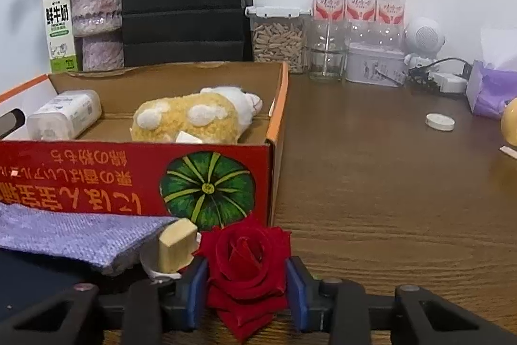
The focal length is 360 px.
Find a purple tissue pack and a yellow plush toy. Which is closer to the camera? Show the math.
Purple tissue pack: pixel (491, 88), depth ≈ 44.4 cm
Yellow plush toy: pixel (213, 116), depth ≈ 29.9 cm
Compare the depths: 29.9 < 44.4
Closer: yellow plush toy
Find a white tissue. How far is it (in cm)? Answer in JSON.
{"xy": [507, 49], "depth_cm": 43.3}
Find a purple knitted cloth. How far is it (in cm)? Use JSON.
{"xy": [104, 241], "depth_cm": 15.5}
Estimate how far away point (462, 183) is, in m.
0.292
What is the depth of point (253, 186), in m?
0.207
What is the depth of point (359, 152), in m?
0.349
